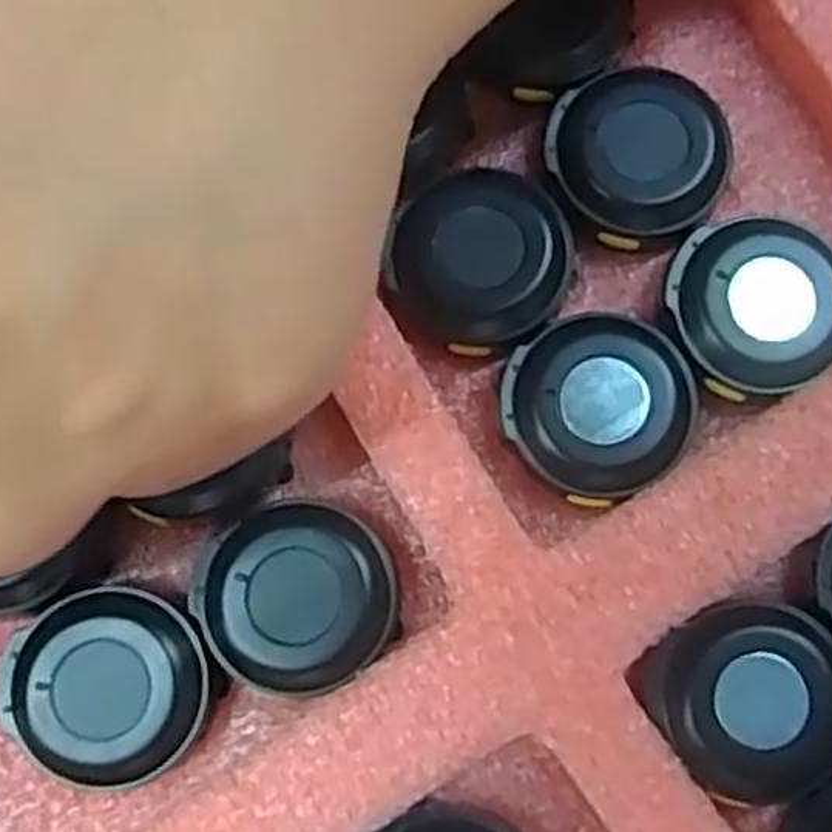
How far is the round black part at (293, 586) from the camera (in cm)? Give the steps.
Edges: (187, 598), (399, 598)
Actual size ≈ 3.3 cm
Size in pixels = 399 − 187 = 212 px
Focal length ≈ 1090 px
Distance from the camera = focal length × actual size / size in pixels = 1090 × 3.3 / 212 = 17.0 cm
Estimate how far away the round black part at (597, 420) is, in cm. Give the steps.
Edges: (498, 407), (698, 407)
Actual size ≈ 3.2 cm
Size in pixels = 698 − 498 = 200 px
Distance from the camera = focal length × actual size / size in pixels = 1090 × 3.2 / 200 = 17.4 cm
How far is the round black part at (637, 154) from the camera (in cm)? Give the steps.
Edges: (541, 154), (731, 154)
Actual size ≈ 3.2 cm
Size in pixels = 731 − 541 = 190 px
Distance from the camera = focal length × actual size / size in pixels = 1090 × 3.2 / 190 = 18.4 cm
